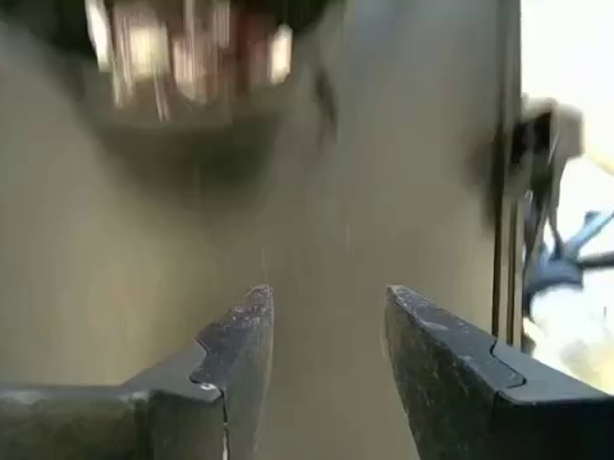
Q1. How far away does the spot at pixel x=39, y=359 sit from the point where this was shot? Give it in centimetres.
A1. 25.1 cm from the camera.

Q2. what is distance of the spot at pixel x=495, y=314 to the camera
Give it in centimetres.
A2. It's about 33.6 cm away.

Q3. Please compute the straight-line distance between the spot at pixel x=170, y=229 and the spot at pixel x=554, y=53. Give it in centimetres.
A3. I get 38.8 cm.

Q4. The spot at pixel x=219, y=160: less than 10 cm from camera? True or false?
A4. false

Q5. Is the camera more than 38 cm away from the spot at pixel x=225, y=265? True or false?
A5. false

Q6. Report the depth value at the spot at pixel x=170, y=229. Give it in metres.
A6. Depth: 0.286 m.

